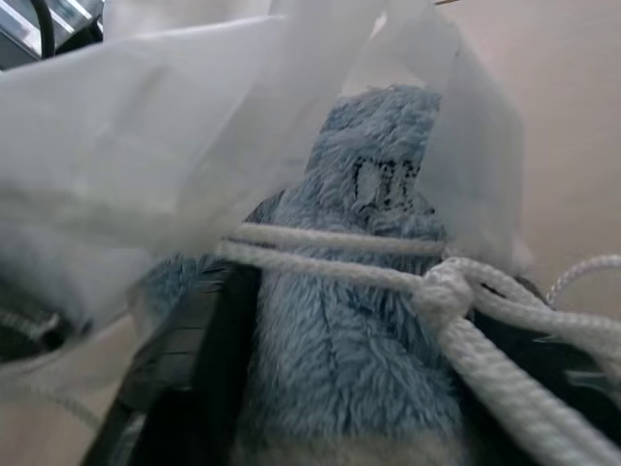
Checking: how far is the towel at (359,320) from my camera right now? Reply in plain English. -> That's 6.4 cm.
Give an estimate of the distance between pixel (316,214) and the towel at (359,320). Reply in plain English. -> Roughly 2.5 cm in a straight line.
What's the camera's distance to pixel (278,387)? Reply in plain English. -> Its depth is about 6.4 cm.
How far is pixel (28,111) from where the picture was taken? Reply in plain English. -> Estimated at 8.9 cm.
